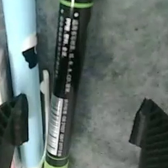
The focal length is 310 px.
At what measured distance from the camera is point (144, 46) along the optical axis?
0.387 feet

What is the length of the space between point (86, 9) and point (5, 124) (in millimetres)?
48

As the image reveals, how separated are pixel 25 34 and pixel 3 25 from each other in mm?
12

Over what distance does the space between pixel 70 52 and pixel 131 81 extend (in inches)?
1.27

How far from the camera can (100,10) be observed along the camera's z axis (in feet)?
0.36

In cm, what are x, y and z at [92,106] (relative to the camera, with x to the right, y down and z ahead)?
(0.3, 0.9, 13.2)

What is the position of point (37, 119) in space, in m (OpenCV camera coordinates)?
(-0.019, 0.015, 0.127)

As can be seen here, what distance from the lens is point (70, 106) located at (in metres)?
0.12

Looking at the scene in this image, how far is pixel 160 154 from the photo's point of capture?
0.10 metres

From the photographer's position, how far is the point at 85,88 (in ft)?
0.42

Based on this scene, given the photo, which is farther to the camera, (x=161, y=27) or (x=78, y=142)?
(x=78, y=142)

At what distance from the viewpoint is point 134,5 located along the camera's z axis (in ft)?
0.36

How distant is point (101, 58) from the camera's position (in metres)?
0.12

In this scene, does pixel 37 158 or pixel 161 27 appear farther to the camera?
pixel 37 158

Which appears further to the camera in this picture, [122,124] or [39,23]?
[122,124]

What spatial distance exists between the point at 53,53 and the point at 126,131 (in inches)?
1.90

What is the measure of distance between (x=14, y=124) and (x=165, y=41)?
63 millimetres

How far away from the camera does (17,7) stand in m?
0.10

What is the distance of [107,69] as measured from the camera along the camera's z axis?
0.12 m

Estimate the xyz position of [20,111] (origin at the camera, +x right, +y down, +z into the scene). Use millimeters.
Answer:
(-23, 10, 111)

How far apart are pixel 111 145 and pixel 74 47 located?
0.186 feet

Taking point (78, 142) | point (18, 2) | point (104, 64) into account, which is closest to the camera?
point (18, 2)

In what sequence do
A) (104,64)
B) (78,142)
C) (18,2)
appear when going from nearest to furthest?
(18,2), (104,64), (78,142)
